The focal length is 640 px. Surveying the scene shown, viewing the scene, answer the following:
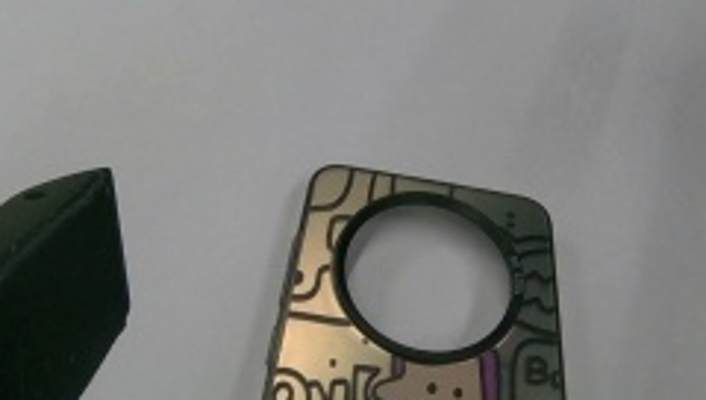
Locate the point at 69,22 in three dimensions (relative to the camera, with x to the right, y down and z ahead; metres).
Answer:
(-0.111, -0.070, 0.250)

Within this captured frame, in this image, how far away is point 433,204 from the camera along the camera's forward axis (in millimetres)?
205

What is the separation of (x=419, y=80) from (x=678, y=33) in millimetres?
130

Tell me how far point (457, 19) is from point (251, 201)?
129 millimetres

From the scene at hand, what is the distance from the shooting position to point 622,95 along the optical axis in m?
0.26

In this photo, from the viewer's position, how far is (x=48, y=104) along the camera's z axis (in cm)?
22.5

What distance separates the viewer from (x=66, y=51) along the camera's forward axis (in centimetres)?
24.1

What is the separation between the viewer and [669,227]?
221mm

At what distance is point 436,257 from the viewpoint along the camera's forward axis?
20.5 cm

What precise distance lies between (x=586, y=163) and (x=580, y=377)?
8.4cm

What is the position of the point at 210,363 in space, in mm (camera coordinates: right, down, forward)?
(-39, 45, 179)

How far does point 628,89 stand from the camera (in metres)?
0.26

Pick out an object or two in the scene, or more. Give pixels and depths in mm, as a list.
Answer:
- case (416,389): 167 mm

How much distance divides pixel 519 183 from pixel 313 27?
0.349 feet

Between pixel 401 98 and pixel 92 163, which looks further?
pixel 401 98

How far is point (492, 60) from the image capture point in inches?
10.30

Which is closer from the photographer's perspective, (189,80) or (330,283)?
(330,283)

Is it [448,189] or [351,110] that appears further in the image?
[351,110]
